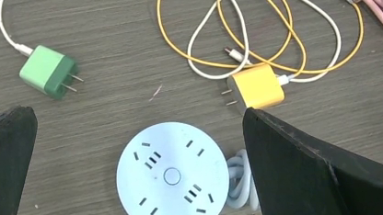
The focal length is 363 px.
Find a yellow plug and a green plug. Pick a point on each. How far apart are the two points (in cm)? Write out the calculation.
Yellow plug: pixel (259, 88), depth ≈ 35.9 cm
Green plug: pixel (48, 73), depth ≈ 35.9 cm
Gap across the image ≈ 21.0 cm
Depth gap = 35.9 − 35.9 = 0.0 cm
Distance = √(gap across the image² + depth gap²) = √(21.0² + 0.0²) = 21.0 cm
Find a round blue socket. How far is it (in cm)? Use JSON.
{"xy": [172, 175], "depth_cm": 31.9}
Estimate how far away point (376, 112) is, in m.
0.382
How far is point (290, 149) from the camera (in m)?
0.104
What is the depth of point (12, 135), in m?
0.123
